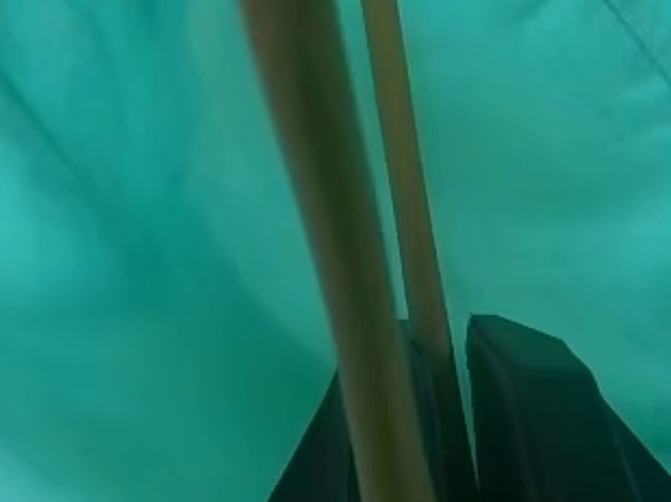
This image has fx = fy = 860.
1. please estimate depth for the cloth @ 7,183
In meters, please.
Around 0.137 meters
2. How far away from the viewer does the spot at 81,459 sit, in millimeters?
Around 134 millimeters
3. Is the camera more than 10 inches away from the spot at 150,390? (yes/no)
No
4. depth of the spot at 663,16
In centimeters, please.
Around 11.8 centimeters
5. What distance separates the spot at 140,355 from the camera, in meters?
Around 0.137 meters
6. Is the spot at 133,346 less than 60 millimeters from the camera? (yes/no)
No
